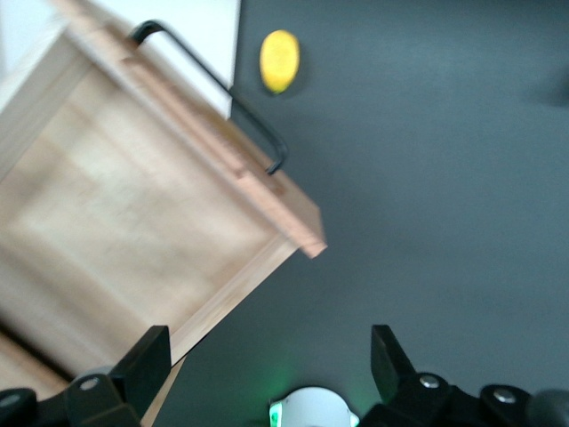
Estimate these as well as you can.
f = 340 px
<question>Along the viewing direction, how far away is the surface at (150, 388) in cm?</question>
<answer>12.3 cm</answer>
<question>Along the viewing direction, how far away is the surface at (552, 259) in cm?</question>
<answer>59.9 cm</answer>
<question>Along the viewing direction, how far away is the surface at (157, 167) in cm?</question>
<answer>33.3 cm</answer>
